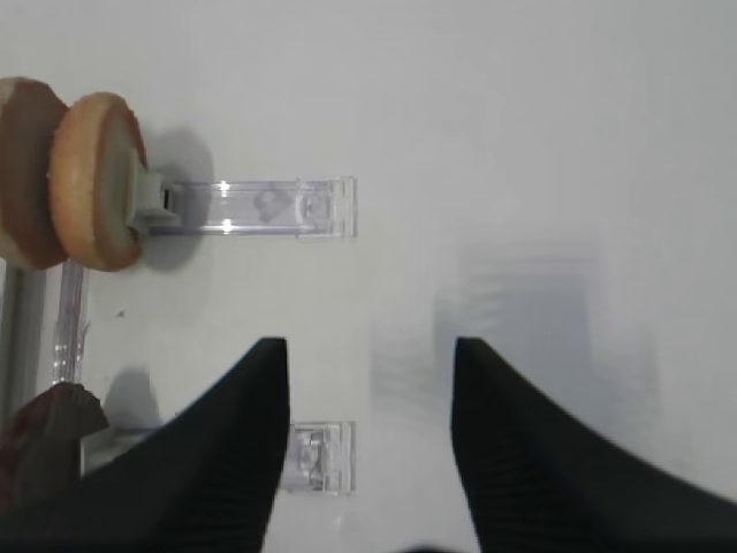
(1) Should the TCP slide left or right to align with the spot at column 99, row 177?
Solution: left
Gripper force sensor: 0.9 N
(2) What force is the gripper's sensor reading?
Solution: 0.9 N
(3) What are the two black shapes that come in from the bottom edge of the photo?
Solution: The gripper's fingers.
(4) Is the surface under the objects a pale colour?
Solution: Yes, it is.
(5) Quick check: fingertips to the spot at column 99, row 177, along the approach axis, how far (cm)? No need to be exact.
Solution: 16 centimeters
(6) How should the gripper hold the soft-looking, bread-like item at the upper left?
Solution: Grip it gently by its sides so it doesn't get squashed.
